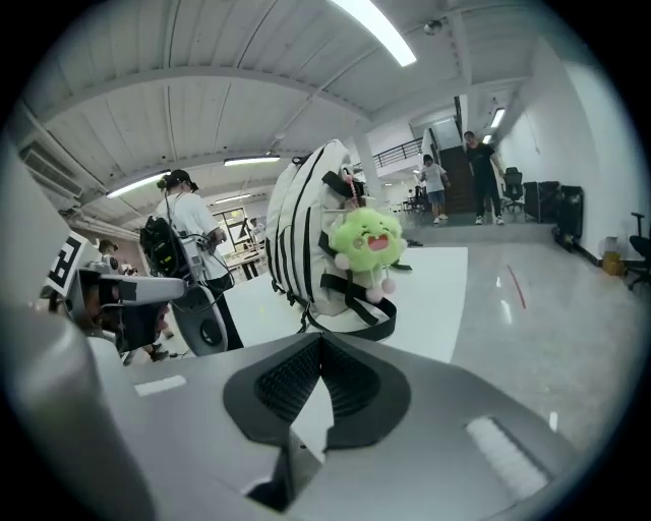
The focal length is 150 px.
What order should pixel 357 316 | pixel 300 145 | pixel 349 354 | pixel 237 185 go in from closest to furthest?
pixel 349 354, pixel 357 316, pixel 300 145, pixel 237 185

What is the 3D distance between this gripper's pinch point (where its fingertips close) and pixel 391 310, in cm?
18.2

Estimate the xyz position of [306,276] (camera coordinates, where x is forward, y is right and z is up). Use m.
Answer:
(0.290, -0.033, -0.035)

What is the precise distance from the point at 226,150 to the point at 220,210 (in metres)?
2.432

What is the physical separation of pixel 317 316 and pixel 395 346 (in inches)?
6.17

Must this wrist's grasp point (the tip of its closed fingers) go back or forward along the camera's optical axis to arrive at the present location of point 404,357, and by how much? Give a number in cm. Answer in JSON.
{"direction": "back", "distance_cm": 4.5}

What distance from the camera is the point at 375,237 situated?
0.206 metres

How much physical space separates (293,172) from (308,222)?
0.779 feet

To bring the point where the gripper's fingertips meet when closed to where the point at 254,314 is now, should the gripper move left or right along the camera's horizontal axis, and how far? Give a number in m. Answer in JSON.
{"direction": "left", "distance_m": 0.180}

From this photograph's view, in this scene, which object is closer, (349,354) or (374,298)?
(349,354)

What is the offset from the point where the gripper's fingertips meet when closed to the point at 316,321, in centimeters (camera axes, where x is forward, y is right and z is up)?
(17.7, -0.7, -6.9)

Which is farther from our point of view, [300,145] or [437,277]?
[300,145]

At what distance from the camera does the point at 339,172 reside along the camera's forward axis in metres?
0.269

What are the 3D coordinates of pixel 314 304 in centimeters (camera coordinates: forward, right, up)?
(29.4, -1.8, -9.2)

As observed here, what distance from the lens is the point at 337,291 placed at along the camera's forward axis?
0.263 m

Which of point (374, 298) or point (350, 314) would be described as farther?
point (350, 314)

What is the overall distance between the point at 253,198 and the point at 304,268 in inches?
212.19

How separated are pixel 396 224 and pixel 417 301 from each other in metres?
0.149

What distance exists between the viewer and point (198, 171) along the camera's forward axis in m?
2.550

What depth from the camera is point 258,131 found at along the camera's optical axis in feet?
7.259

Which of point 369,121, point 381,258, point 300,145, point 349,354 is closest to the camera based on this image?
point 349,354

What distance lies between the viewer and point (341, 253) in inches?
8.66

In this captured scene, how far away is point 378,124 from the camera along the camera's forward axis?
251.0cm

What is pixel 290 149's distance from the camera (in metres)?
3.214

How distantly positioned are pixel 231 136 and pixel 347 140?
8.135 feet

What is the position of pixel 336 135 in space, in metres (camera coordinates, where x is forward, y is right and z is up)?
(3.101, 0.289, 2.932)

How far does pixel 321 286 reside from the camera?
262 mm
